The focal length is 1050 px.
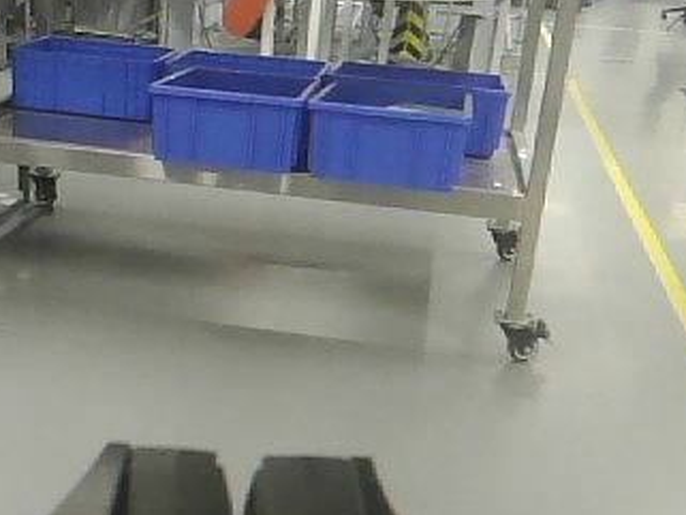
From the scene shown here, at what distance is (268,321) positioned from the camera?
245.9cm

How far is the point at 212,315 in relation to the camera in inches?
96.87

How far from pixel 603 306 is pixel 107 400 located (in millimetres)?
1354

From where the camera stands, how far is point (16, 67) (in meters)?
2.51

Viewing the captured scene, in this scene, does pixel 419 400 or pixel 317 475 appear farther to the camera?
pixel 419 400

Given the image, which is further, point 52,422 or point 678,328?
point 678,328

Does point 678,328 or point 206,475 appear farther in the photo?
point 678,328

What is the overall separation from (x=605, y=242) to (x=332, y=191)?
1.21m

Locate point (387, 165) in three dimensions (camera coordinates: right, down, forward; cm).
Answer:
(9.3, -19.5, 226.5)

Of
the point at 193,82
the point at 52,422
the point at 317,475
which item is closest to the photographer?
the point at 317,475

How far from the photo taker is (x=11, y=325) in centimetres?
227.0

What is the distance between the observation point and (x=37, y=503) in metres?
1.80

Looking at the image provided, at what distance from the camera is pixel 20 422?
1.96 meters

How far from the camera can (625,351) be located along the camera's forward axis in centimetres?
255.2

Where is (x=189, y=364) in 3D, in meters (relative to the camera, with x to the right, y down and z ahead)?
(-0.325, 0.228, 2.216)

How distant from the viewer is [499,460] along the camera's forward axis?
2.04 m

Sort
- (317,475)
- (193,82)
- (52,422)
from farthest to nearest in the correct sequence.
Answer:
(193,82) → (52,422) → (317,475)

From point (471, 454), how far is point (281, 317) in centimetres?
63.6

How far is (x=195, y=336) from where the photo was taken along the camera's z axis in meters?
2.33

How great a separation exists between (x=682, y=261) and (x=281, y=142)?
1.47m

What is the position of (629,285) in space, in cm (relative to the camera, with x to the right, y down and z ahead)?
(76.6, 7.6, 298.0)

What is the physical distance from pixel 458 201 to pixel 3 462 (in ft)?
3.55

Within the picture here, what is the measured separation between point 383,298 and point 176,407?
2.562ft
